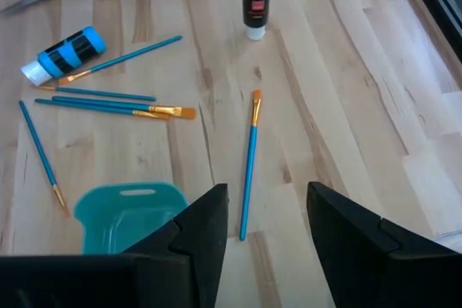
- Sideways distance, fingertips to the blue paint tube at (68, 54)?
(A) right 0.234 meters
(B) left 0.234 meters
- B
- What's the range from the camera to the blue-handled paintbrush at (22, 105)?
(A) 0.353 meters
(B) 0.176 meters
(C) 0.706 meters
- A
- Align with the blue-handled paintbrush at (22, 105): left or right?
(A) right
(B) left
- B
